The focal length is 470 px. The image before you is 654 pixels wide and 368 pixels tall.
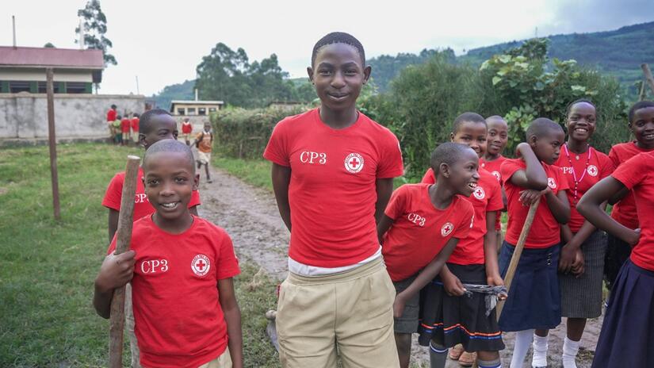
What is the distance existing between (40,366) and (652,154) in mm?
4047

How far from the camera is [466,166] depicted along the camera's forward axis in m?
2.46

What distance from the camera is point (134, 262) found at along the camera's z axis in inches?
70.8

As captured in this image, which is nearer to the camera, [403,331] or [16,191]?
[403,331]

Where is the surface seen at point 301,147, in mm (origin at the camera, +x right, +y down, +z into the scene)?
(-114, -166, 2109)

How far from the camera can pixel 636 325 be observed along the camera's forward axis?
2332 millimetres

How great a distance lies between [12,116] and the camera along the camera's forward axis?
747 inches

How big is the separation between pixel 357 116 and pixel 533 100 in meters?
4.84

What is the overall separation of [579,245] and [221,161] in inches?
590

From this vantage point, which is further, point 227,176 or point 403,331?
point 227,176

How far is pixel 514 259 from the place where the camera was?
287cm

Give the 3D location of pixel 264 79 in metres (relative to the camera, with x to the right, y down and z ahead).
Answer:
(-7.19, -11.96, 53.78)

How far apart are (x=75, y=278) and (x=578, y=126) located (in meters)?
4.96

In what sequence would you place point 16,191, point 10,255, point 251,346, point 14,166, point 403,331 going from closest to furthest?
point 403,331 → point 251,346 → point 10,255 → point 16,191 → point 14,166

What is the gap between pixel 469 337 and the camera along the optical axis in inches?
106

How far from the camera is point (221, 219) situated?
320 inches

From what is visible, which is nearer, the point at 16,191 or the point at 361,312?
the point at 361,312

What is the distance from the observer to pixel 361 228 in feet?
7.02

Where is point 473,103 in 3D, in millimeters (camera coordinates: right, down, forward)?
(2195, -1204, 7016)

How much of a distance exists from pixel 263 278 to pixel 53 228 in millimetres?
4126

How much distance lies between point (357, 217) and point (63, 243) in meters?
5.76

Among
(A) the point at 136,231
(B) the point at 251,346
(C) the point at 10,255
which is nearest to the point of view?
(A) the point at 136,231

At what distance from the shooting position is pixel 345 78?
2049mm
